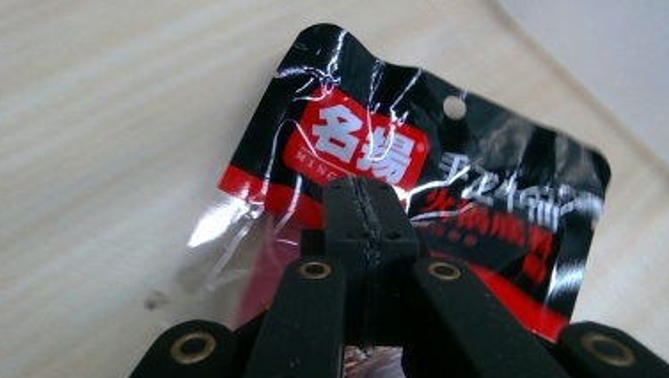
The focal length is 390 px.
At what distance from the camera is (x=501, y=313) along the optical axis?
0.062 metres

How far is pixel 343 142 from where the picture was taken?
0.410 ft

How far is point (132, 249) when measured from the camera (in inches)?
4.81

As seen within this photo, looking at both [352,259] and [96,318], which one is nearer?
[352,259]

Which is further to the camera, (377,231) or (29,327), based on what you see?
(29,327)

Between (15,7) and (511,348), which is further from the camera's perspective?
(15,7)

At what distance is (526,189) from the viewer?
0.115 metres

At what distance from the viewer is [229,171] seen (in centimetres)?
12.5

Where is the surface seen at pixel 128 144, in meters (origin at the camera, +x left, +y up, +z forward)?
(0.072, 0.016, 0.132)

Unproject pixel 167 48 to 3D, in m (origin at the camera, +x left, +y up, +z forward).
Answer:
(0.064, 0.054, 0.145)

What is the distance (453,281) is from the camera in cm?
7.0

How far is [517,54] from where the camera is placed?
0.523 ft

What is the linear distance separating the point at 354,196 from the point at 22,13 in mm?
151

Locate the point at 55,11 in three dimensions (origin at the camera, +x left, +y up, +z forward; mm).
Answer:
(108, 69, 144)

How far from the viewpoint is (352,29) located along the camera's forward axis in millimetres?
154

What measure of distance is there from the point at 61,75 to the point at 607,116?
0.210 metres

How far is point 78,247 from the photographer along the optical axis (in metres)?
0.121

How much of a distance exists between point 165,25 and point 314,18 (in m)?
0.059

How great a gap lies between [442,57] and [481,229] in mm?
78

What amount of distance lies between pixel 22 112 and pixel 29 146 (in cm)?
1.4

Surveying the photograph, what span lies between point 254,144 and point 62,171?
0.067 metres

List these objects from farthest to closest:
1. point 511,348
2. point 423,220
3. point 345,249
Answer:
1. point 423,220
2. point 345,249
3. point 511,348

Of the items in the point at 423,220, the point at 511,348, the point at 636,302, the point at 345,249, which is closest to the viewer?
the point at 511,348
